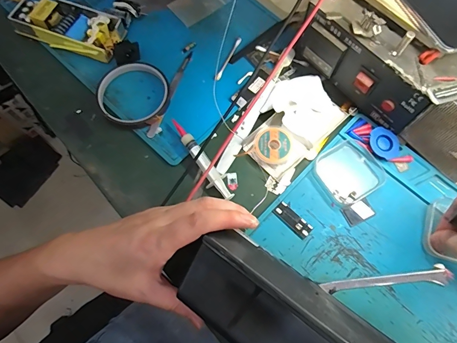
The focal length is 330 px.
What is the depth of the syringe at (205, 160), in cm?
36.9
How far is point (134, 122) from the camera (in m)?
0.393
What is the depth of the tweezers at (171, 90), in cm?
41.0
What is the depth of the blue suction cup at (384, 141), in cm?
37.9
